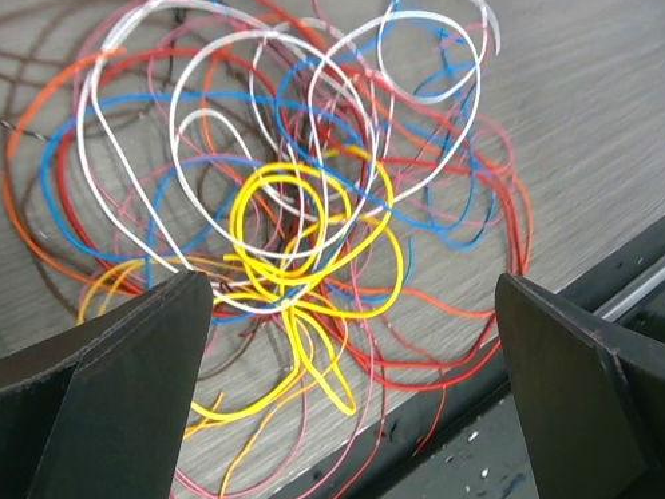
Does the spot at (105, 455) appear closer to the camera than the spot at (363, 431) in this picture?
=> Yep.
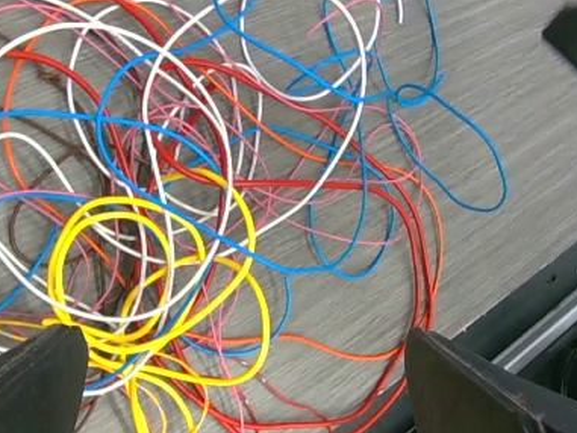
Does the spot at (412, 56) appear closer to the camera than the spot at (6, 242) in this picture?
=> Nope.
